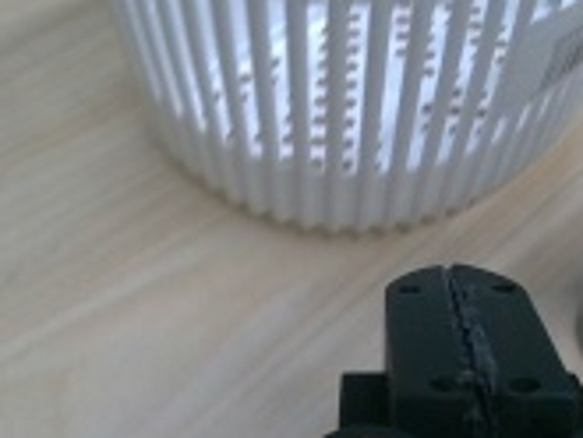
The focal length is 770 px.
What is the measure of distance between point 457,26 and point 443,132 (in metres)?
0.034

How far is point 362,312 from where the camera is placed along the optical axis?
20.4 centimetres

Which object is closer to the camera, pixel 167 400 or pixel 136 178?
pixel 167 400

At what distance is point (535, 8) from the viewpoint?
0.157 meters

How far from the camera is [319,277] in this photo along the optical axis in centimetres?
21.1

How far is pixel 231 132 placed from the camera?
19.2 centimetres

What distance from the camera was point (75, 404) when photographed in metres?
0.191

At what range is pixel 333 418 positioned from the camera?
186 mm

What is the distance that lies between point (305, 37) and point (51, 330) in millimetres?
103

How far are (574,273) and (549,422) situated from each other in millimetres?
142

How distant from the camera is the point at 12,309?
0.684 ft

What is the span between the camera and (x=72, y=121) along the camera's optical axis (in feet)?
0.814

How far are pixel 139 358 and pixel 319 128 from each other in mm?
74

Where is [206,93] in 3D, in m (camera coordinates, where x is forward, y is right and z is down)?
(0.183, -0.019, -0.029)

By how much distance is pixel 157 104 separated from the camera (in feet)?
0.681

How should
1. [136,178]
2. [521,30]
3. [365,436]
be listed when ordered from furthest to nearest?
[136,178] > [521,30] > [365,436]

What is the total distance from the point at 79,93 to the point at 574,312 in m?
0.166

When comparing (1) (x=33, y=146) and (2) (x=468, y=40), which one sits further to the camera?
(1) (x=33, y=146)

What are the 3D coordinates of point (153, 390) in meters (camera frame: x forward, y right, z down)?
(0.193, -0.034, 0.043)

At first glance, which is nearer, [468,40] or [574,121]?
[468,40]

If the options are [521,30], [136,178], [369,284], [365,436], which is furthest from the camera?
[136,178]

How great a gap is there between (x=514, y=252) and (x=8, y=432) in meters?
0.140

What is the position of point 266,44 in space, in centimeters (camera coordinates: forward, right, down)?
(16.0, -0.4, -3.5)
